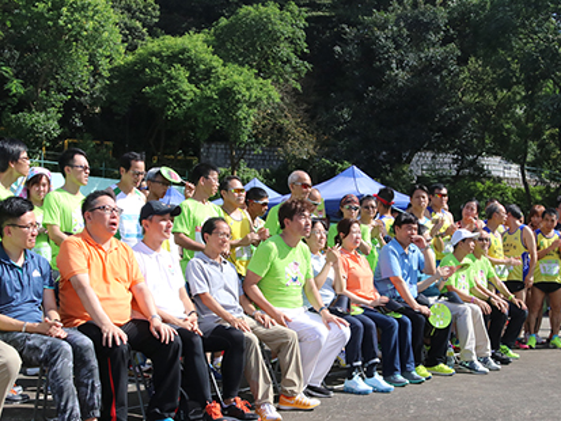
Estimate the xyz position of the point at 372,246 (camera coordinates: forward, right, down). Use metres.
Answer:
(8.83, 0.98, 0.39)

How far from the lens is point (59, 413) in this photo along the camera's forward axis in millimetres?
4669

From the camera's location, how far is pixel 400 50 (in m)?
36.8

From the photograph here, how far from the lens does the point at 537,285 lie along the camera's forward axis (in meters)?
10.5

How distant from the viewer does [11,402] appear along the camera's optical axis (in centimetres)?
621

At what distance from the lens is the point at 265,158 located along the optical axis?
3660 centimetres

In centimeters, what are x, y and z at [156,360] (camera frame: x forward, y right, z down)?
(533, -80, 97)

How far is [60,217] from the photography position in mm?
6310

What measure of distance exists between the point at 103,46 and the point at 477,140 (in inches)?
637

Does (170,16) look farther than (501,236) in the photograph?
Yes

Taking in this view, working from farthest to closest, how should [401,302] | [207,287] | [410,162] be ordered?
[410,162] > [401,302] > [207,287]

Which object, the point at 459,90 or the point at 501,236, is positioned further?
the point at 459,90

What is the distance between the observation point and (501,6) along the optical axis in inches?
1348

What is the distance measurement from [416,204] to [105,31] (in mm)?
24634

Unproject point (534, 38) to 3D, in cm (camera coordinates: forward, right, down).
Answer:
(3261, 990, -669)

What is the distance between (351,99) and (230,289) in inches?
1246

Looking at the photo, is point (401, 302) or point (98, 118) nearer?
point (401, 302)

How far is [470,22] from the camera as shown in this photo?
38.0 m

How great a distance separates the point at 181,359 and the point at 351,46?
32.8m

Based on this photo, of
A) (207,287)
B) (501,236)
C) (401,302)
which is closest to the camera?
(207,287)

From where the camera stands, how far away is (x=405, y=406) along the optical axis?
6318 mm

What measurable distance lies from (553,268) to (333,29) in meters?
32.0

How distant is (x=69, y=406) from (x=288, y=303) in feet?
7.87
